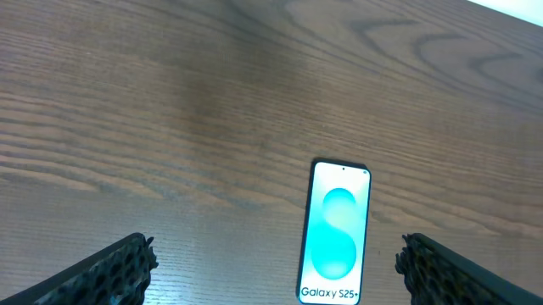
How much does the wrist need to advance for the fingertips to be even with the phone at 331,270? About 14.5 cm, forward only.
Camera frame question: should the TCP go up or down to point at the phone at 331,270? In the picture, down.
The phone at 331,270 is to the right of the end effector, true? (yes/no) Yes
